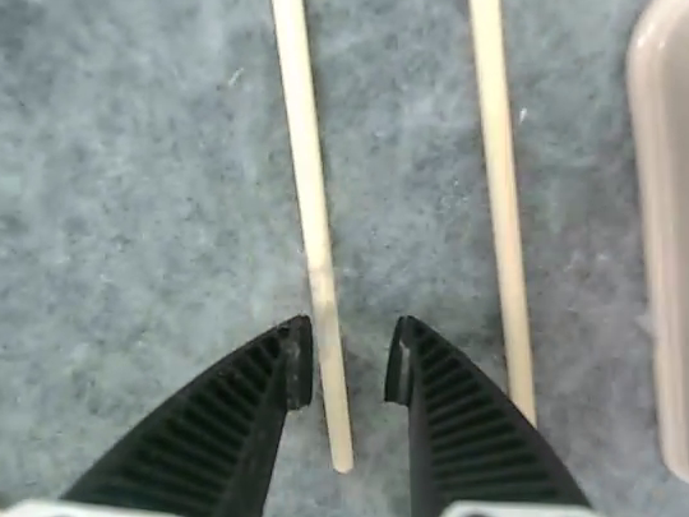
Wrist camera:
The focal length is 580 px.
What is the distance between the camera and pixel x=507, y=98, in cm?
The depth is 14.2 centimetres.
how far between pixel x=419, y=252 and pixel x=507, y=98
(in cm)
Close to 4.4 centimetres.
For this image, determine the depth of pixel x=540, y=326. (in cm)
I'd estimate 17.3 centimetres.
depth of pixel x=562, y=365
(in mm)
The camera is 180 millimetres from pixel x=562, y=365.
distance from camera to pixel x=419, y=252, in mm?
Estimated at 155 millimetres.
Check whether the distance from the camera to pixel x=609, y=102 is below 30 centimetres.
yes
